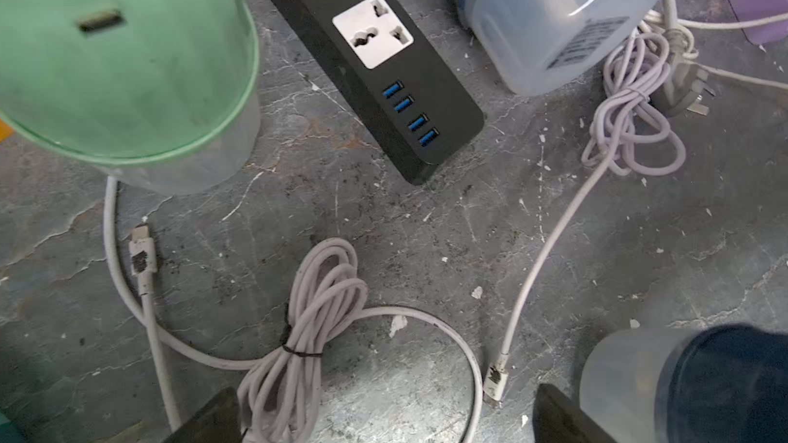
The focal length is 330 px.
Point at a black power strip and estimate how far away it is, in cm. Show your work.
Location: (419, 113)
Endpoints: (328, 76), (408, 16)
Apparent size = sqrt((408 - 328)**2 + (76 - 16)**2) = 100 px
Physical size ~ 5.5 cm
Distance from the camera = focal length * physical size / apparent size = 330 * 5.5 / 100 = 18.1 cm
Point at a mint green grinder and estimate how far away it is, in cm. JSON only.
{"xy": [106, 46], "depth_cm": 7.8}
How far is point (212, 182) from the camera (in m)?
0.17
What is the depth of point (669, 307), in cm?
22.1
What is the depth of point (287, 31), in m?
0.20
